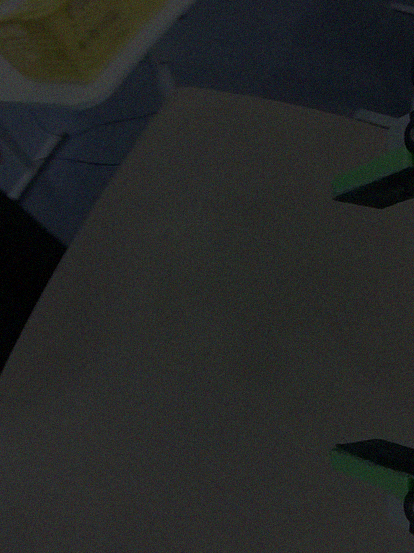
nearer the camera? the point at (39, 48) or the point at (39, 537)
the point at (39, 537)
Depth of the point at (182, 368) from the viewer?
about 42.8 cm
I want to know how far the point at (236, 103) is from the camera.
about 56.7 cm
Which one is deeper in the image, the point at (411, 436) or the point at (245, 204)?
the point at (245, 204)
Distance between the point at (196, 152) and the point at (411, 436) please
about 42.0 cm
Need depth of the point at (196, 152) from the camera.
about 54.3 cm
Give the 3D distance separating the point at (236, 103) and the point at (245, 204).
about 17.4 cm
